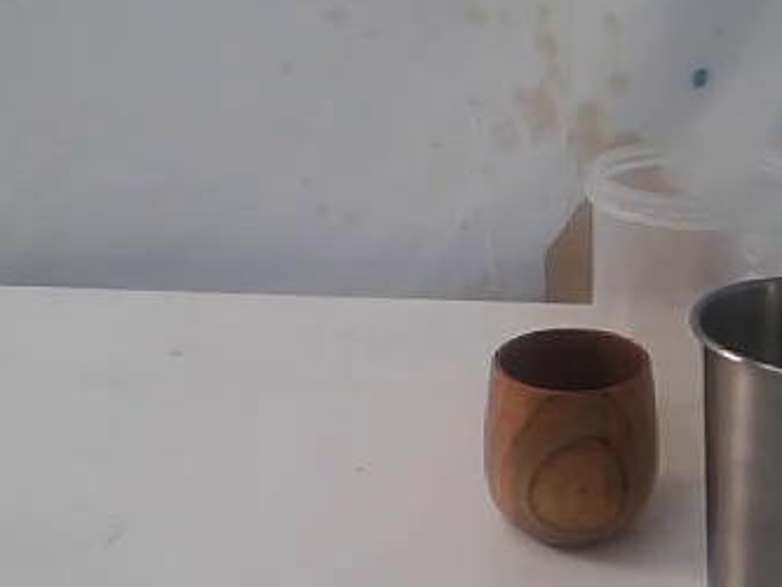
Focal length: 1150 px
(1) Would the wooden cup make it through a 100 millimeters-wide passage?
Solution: Yes
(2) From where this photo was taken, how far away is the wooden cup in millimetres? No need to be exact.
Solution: 459
